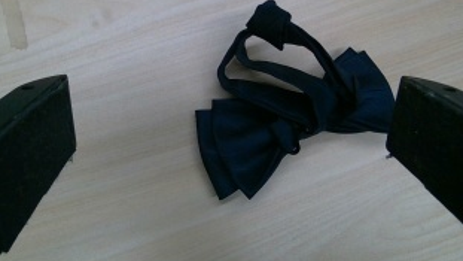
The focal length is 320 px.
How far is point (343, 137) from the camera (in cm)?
18.7
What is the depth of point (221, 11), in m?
0.200
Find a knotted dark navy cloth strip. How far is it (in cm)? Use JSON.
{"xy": [253, 127], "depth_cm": 17.7}
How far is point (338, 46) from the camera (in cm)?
20.1
